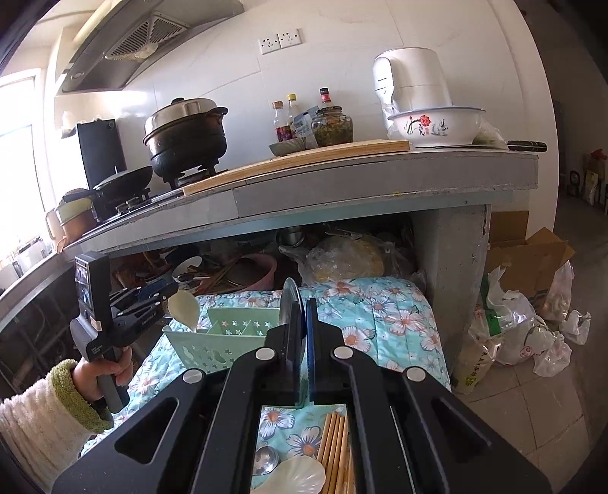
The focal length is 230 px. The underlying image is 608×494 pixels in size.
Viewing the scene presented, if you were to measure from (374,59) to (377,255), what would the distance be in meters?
0.77

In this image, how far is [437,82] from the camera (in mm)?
460

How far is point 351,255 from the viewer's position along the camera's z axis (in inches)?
23.47

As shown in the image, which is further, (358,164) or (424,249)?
(424,249)

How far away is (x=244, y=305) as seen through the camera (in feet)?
1.71

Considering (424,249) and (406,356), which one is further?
(424,249)

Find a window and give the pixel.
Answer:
[19, 152]

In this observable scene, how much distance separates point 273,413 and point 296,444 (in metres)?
0.06

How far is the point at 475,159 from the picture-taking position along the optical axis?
295 millimetres

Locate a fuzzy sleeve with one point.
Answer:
[42,410]

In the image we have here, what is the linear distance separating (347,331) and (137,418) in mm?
389

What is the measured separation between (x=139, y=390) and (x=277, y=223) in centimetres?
46.0

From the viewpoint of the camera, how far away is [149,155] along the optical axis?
60.5 centimetres

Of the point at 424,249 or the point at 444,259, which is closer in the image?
the point at 444,259

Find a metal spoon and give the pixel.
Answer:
[290, 304]

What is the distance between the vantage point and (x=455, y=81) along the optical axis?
0.60 meters

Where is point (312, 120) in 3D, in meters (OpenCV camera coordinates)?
(0.037, -0.417, 0.665)

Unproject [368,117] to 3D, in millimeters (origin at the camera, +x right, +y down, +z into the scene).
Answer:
(262, -521, 777)

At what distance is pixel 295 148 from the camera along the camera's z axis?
67.3 centimetres

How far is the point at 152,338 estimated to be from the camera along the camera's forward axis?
107.1 cm
